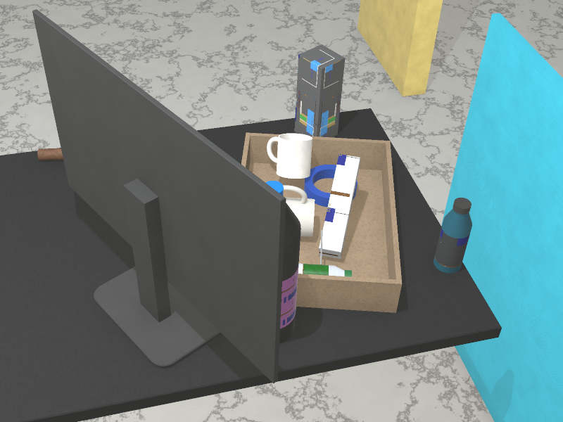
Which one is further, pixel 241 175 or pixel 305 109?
pixel 305 109

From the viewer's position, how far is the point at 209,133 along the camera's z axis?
1.694 metres

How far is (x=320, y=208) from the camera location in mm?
1515

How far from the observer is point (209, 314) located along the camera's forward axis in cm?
116.5

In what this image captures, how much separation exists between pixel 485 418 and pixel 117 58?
2.171 metres

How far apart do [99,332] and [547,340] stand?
0.993 metres

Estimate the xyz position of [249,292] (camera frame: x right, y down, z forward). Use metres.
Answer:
(-0.043, 0.110, 1.024)

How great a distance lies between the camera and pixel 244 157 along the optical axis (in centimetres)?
151.3

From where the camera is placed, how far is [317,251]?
4.678ft

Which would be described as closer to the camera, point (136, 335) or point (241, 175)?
point (241, 175)

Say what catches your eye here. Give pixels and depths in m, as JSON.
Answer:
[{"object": "bottle", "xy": [454, 237], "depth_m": 1.338}, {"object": "monitor", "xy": [171, 214], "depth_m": 1.107}]

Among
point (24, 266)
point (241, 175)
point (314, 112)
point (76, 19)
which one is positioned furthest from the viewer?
point (76, 19)

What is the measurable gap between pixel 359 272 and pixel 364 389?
0.784 m

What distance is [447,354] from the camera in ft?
7.116

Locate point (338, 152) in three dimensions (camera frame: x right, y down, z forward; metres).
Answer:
(0.120, -0.123, 1.585)

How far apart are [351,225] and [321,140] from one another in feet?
0.661

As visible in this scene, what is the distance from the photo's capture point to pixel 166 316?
1.284 metres

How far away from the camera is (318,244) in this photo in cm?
144.0
